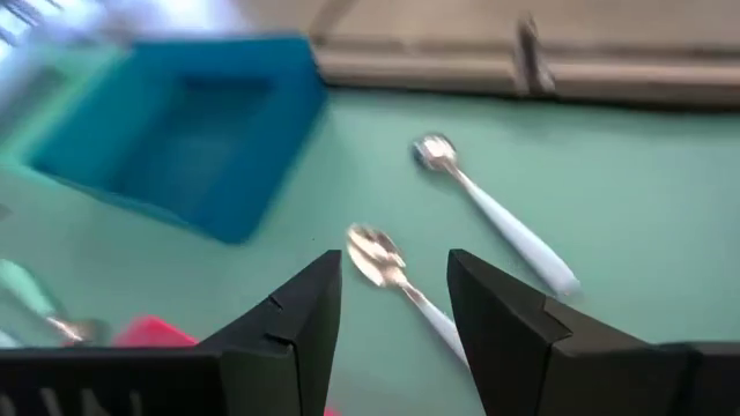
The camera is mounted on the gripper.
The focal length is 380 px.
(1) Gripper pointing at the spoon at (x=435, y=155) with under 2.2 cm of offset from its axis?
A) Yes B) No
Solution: B
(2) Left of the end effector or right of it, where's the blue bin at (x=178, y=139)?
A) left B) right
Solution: A
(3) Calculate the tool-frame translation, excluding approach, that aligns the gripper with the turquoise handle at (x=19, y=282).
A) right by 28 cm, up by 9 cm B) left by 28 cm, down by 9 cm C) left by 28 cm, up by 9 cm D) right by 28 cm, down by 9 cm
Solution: B
